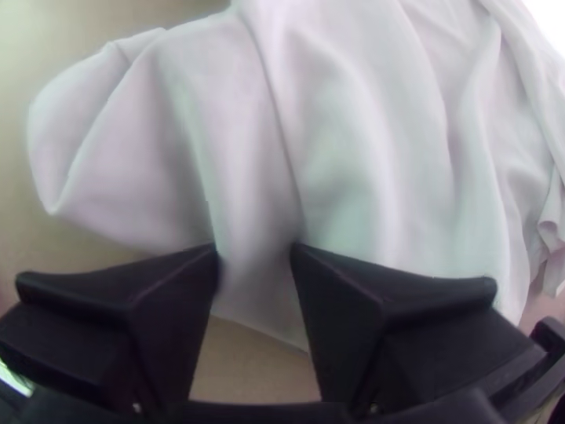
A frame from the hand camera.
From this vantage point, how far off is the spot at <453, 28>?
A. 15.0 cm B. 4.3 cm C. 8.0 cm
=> A
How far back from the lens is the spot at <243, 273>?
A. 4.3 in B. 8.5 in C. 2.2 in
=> A
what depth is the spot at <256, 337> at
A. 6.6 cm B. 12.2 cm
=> B
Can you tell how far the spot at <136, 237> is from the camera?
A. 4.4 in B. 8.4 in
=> A
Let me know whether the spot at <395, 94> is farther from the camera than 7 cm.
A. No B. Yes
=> B
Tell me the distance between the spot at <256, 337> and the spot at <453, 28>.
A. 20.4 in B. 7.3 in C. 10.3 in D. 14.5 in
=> C
